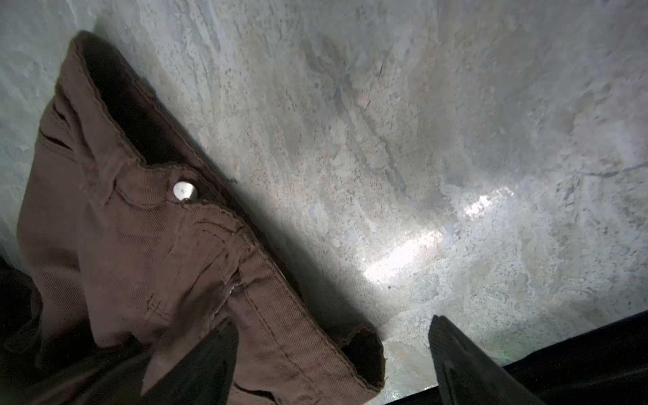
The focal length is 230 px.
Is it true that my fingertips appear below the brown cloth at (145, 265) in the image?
yes
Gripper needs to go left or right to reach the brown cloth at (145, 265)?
left
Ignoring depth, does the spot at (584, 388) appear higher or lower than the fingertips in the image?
lower
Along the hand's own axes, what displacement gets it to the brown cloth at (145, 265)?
left 6.2 inches, down 1.8 inches, forward 3.5 inches
